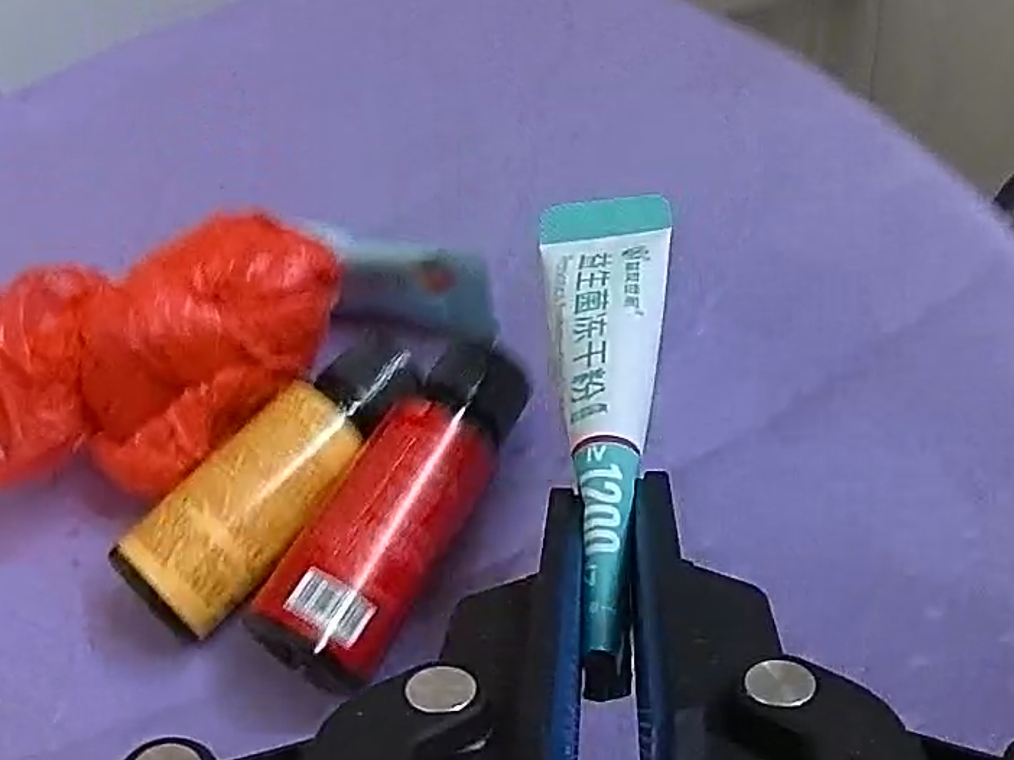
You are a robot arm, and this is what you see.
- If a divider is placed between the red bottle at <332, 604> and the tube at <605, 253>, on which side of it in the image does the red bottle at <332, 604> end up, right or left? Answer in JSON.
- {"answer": "left"}
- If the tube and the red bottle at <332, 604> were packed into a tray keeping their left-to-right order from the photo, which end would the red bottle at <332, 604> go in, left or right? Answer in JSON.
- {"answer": "left"}
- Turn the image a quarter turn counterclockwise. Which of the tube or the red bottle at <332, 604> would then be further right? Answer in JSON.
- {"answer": "the red bottle"}
